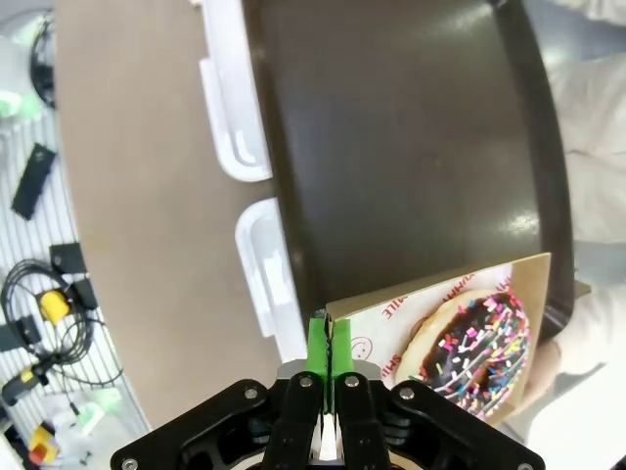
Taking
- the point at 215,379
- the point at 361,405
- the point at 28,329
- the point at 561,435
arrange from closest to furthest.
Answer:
the point at 361,405 → the point at 215,379 → the point at 28,329 → the point at 561,435

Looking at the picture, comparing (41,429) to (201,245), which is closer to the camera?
(201,245)

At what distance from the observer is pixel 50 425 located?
0.605 metres

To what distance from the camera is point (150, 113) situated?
17.44 inches

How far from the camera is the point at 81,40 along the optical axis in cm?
40.6

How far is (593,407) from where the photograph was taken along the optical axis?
0.706 metres

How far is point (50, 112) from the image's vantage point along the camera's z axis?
0.540 metres

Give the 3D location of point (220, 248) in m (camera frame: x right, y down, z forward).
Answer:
(-0.129, 0.007, 0.482)

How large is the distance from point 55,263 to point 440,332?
0.696m

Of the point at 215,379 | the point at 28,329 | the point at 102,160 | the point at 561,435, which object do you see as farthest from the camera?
the point at 561,435

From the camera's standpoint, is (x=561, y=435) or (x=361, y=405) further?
(x=561, y=435)

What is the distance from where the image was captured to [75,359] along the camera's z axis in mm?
600

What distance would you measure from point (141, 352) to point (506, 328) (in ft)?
1.639

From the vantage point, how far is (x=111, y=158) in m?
0.443

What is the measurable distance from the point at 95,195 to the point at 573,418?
1187 millimetres

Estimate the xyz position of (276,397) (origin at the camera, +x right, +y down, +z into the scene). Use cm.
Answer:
(-1.1, 4.7, 10.1)

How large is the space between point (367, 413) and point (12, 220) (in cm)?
80.5

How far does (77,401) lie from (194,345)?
40.4 cm

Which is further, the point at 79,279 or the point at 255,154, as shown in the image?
the point at 79,279

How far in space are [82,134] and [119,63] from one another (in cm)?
11.9

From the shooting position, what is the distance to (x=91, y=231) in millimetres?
451

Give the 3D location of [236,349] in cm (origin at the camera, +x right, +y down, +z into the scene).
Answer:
(-11.5, 15.7, 50.4)

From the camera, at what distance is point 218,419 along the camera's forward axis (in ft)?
0.280
